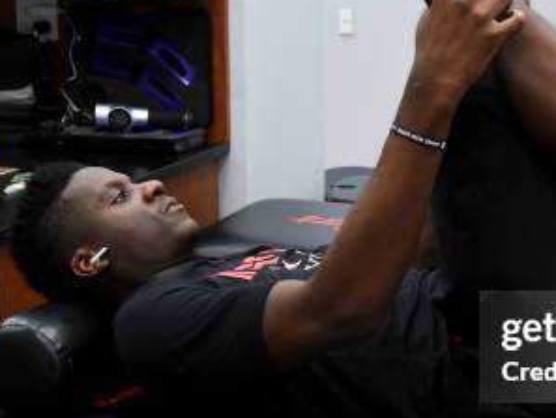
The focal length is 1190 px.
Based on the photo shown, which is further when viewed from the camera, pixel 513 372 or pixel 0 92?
pixel 0 92

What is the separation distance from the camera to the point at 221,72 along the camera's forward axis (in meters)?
2.93

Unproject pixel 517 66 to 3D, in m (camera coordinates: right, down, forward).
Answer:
(0.29, -0.17, 1.41)

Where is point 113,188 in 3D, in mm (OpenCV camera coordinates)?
(-236, -30, 1737)

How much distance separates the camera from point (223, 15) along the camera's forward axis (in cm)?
289

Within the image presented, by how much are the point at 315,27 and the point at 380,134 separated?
2.22 meters

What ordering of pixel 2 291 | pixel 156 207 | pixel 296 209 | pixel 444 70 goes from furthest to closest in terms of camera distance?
pixel 296 209, pixel 2 291, pixel 156 207, pixel 444 70

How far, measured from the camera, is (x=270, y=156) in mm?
3101

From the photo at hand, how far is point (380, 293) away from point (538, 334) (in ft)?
0.66

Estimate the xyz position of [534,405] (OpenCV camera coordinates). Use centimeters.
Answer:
(32, 24, 145)

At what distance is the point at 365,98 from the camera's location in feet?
17.7

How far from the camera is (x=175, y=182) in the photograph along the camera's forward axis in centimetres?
272

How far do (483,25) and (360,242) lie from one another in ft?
0.95

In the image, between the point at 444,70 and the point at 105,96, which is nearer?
the point at 444,70

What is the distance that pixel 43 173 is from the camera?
5.83 ft

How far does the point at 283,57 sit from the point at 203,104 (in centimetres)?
27

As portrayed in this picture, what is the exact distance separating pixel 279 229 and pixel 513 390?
1.21 m

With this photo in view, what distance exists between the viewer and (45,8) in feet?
10.1

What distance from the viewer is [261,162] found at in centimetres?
307

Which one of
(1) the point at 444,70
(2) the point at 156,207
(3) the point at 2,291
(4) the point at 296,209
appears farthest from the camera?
(4) the point at 296,209

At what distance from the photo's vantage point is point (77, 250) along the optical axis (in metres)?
1.71

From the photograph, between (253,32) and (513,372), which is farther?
(253,32)

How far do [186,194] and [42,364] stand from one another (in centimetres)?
128
